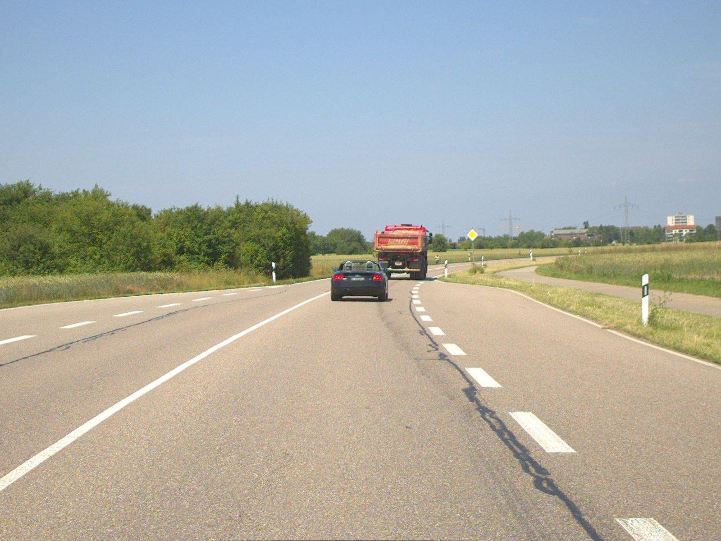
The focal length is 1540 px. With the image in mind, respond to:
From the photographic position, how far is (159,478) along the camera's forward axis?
10460 mm

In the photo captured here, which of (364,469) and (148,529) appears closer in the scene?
(148,529)

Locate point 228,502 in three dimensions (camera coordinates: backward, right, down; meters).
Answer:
(-9.42, -0.81, 1.41)

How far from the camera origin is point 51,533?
8.39m

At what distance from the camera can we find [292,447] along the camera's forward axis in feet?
39.7

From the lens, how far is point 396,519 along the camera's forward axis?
8.94 meters

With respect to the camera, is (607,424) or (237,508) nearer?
(237,508)

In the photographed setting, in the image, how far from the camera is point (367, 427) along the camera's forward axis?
1363cm

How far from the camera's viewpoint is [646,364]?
22.2 m

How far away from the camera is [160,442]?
12387 mm

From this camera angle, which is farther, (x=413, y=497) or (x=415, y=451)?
(x=415, y=451)

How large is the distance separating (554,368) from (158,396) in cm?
680

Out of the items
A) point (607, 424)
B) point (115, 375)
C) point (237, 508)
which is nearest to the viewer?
point (237, 508)

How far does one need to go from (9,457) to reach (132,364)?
956cm

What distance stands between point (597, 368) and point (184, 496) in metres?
12.3

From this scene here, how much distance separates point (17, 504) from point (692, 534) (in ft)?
13.1

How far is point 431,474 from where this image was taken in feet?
35.5

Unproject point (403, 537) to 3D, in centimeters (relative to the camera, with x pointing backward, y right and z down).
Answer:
(-832, 23, 143)

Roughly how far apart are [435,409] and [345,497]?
561 centimetres

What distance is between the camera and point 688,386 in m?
18.6

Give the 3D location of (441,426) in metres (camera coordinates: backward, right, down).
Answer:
(-13.81, 0.73, 1.39)

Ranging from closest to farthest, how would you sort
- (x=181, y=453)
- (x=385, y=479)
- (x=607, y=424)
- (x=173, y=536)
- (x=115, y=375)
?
(x=173, y=536)
(x=385, y=479)
(x=181, y=453)
(x=607, y=424)
(x=115, y=375)

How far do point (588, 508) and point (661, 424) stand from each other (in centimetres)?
504
